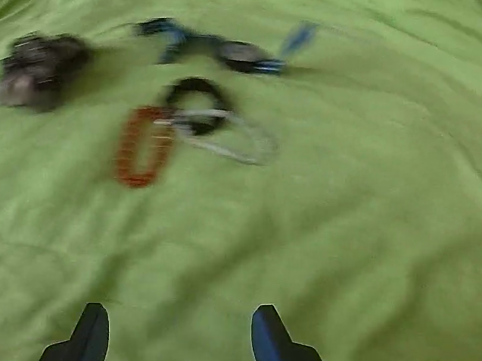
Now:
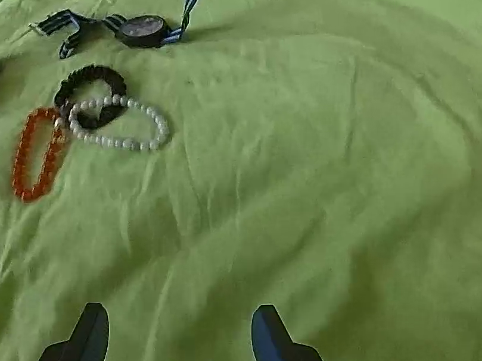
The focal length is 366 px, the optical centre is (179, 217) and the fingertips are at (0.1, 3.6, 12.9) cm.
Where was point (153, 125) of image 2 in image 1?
[258, 143]
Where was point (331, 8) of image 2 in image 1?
[401, 71]
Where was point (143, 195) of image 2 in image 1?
[252, 201]
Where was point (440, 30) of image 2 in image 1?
out of view
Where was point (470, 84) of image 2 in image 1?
out of view
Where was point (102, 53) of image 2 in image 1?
[204, 68]
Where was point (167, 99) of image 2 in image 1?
[268, 123]
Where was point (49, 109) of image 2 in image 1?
[154, 108]
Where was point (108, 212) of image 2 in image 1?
[220, 210]
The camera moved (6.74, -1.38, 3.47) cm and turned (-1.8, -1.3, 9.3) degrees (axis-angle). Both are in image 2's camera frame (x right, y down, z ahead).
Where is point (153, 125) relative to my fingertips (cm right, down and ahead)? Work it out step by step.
Match in image 1: (258, 143)
Lens distortion: small
Corrected for the turn = (258, 143) rotated by (1.8, 1.3, -9.3) degrees = (253, 118)
Disparity in x = 253 - 153 = 100 px
Pixels from centre = 253 - 179 = 74 px
Depth = (focal length * move right - pixels from centre * move ahead) / disparity = (366 * 6.74 - 74 * 3.47) / 100 = (2466.84 - 256.78) / 100 = 2210.06 / 100 = 22.1 cm
Right of the camera = (x - centre x) * depth / focal length = (153 - 179) * 22.1 / 366 = -1.6 cm
Down from the camera = (y - centre y) * depth / focal length = (125 - 217) * 22.1 / 366 = -5.6 cm
Offset = (right, down, depth) - fingertips = (-1.6, -5.6, 22.1) - (0.1, 3.6, 12.9) = (-1.7, -9.2, 9.2) cm
If I closed now, would that point be between the fingertips? no
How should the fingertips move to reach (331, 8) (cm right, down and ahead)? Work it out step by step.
Match in image 1: (401, 71)
Lens distortion: too large to triangulate
Depth by eye: about 23.2 cm
Right of the camera: about 11.8 cm
Down from the camera: about -16.3 cm
Offset = (right, down, depth) - fingertips = (11.8, -16.3, 23.2) - (0.1, 3.6, 12.9) = (11.7, -19.9, 10.3) cm
If I closed now, would that point be between the fingertips? no
